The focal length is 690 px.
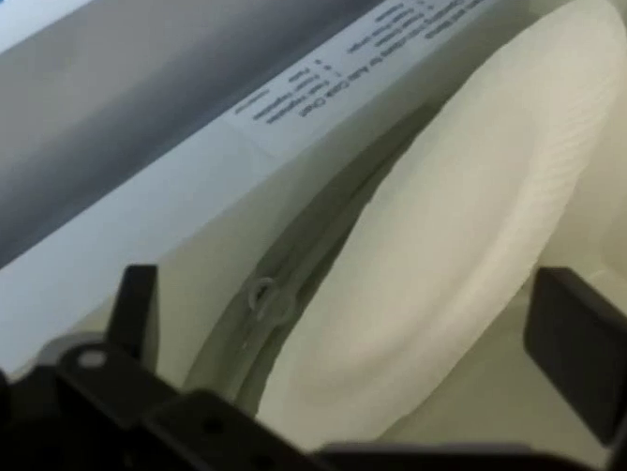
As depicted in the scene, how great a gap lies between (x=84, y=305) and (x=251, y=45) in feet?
0.344

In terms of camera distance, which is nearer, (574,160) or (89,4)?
(89,4)

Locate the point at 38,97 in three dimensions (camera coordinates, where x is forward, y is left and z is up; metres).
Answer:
(0.174, 0.073, 0.037)

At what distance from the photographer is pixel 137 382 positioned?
0.106 m

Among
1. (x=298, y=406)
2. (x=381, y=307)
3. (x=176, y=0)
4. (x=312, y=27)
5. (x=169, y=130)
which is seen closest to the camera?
(x=176, y=0)

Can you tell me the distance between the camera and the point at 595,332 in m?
0.143

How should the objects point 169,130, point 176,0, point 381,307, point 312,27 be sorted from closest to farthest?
point 176,0
point 169,130
point 312,27
point 381,307

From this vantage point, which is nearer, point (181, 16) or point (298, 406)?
point (181, 16)

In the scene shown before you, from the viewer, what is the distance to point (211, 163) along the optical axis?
0.198 meters

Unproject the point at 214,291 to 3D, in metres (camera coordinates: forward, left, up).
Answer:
(0.211, 0.031, -0.017)

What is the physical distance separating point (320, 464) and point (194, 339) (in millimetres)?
141

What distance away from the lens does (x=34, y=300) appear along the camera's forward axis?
172 mm

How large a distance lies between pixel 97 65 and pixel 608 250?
363 mm

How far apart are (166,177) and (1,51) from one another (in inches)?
2.24

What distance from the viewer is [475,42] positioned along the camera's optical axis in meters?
0.238

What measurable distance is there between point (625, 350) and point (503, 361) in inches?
14.85

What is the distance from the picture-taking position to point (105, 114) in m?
0.194

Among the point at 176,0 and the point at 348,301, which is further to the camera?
the point at 348,301

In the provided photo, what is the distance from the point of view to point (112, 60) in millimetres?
186

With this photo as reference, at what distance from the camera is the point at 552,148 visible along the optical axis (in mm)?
322

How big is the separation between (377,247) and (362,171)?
0.027 meters

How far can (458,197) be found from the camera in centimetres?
28.9

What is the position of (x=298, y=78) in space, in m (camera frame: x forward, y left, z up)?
(0.217, 0.005, 0.050)
